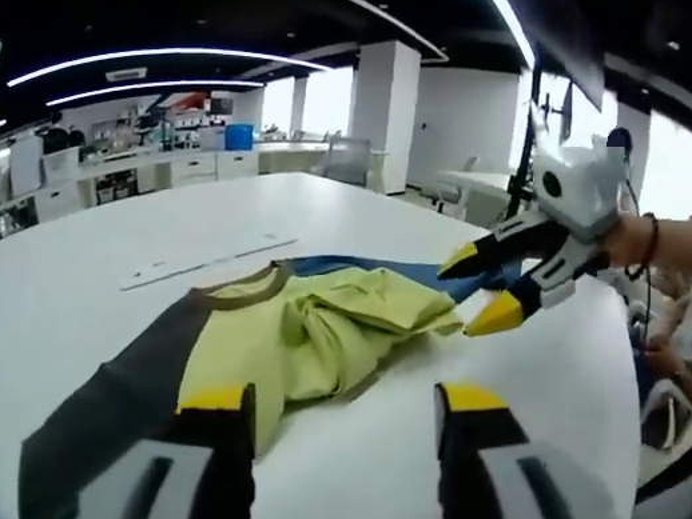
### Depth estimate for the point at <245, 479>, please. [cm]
6.2 cm

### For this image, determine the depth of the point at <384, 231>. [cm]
55.8 cm

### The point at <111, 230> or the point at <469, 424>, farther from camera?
the point at <111, 230>

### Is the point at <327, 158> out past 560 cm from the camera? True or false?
false

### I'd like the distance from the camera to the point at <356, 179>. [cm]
267.8 cm

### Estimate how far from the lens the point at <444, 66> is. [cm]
410.7 cm

